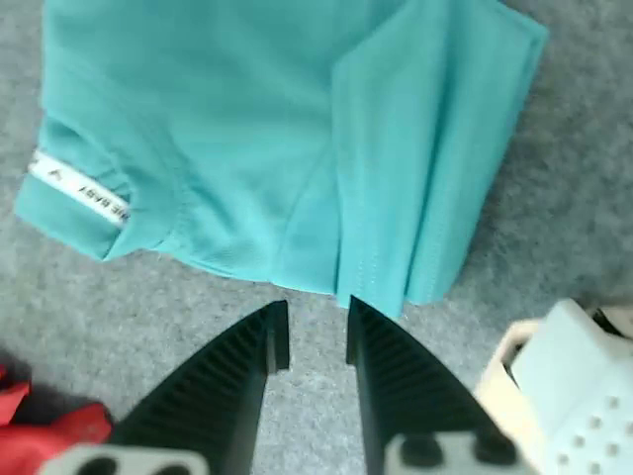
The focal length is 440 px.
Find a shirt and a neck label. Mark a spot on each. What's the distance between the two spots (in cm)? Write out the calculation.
Shirt: at (247, 129), depth ≈ 18.7 cm
Neck label: at (80, 189), depth ≈ 18.1 cm
Offset in the image plane ≈ 7.1 cm
Depth offset = 18.7 - 18.1 = 0.6 cm
Straight-line distance = sqrt(offset in the image plane^2 + depth offset^2) = sqrt(7.1^2 + 0.6^2) = 7.1 cm
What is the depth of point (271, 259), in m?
0.200
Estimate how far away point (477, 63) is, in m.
0.169
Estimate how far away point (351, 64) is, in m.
0.172
